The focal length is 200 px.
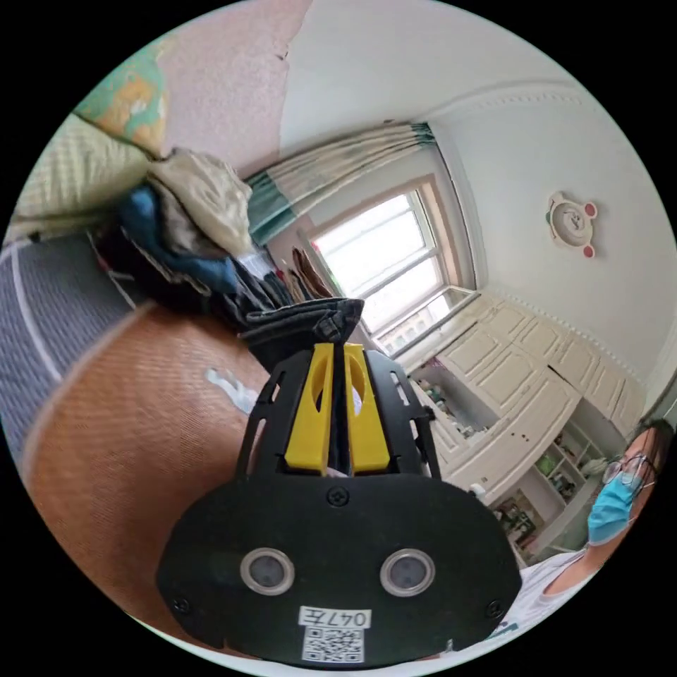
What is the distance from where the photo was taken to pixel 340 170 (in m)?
1.92

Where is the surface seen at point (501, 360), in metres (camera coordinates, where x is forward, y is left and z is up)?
(2.324, -2.337, -0.239)

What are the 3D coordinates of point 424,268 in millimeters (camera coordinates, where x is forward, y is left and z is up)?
(3573, -1683, 1501)

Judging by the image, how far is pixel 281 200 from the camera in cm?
184.5

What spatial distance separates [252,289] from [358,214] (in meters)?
2.63

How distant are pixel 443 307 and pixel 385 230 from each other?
71.13 inches

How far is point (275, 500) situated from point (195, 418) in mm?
333

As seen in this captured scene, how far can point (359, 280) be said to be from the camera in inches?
136.57

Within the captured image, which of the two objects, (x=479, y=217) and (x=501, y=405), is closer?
(x=501, y=405)

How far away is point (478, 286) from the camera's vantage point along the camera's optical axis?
3.42 meters

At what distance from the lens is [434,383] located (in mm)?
3104

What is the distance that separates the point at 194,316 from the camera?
0.43 m

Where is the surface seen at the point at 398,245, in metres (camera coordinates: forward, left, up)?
(3.307, -1.081, 1.805)

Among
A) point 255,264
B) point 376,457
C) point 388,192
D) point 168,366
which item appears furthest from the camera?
point 388,192

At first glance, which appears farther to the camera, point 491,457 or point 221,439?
point 491,457

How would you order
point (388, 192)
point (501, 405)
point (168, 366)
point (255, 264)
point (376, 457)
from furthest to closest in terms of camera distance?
1. point (388, 192)
2. point (501, 405)
3. point (255, 264)
4. point (168, 366)
5. point (376, 457)

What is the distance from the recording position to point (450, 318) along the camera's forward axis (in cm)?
324.9

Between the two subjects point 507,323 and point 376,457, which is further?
point 507,323

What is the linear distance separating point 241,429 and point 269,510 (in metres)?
0.40

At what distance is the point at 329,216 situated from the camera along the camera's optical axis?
7.976 ft

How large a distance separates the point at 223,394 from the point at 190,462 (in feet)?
0.61

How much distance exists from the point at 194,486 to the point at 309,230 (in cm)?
285.4

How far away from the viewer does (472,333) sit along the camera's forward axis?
113.16 inches
